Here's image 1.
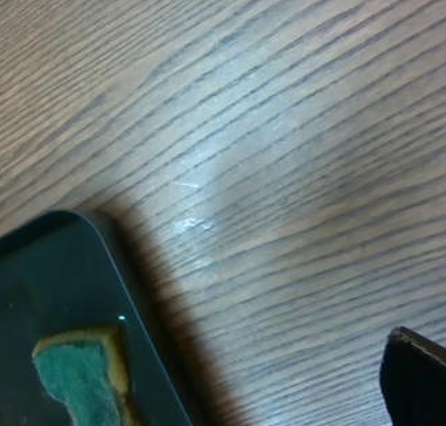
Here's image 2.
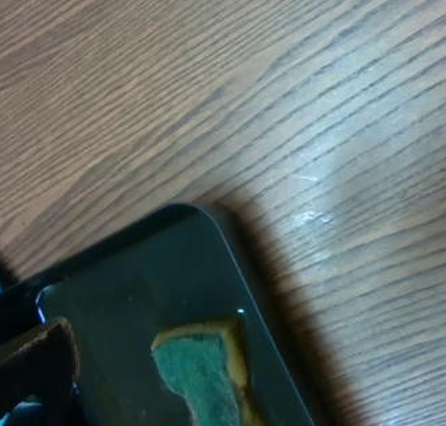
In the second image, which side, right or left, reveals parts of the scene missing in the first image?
left
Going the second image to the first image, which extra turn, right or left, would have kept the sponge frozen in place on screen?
left
